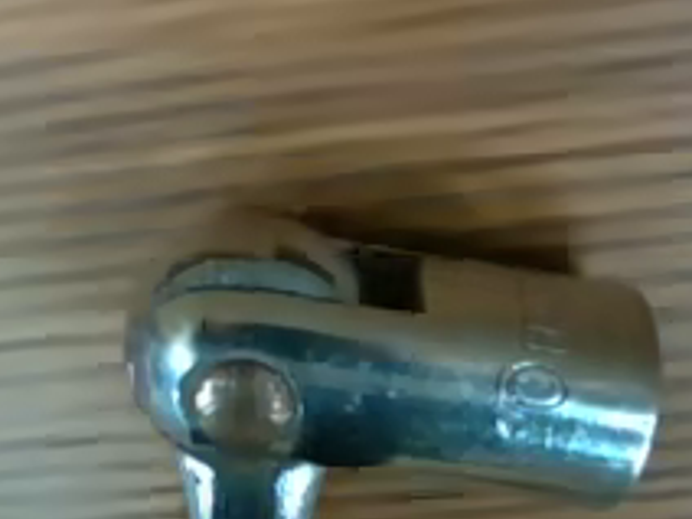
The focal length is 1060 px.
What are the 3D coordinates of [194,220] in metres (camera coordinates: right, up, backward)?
(-0.012, 0.003, -0.081)

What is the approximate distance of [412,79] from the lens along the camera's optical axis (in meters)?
0.076

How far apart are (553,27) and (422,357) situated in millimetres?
25

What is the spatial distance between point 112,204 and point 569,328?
0.035 m

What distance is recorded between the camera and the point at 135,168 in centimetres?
7.9

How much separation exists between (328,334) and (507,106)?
2.1 centimetres

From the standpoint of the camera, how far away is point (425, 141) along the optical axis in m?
0.078

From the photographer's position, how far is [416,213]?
3.19 inches

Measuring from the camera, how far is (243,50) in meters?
0.075

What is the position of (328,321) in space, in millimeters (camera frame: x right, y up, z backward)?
(-1, -4, -72)

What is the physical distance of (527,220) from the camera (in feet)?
0.267

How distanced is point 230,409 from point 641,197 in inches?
1.35

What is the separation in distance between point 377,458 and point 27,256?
3.2cm

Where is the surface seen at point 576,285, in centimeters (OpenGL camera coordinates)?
(1.7, -0.2, -7.9)

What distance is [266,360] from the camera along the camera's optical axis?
71mm

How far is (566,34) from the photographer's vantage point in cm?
7.5

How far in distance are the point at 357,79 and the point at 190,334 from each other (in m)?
0.022

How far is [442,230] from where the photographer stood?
82mm
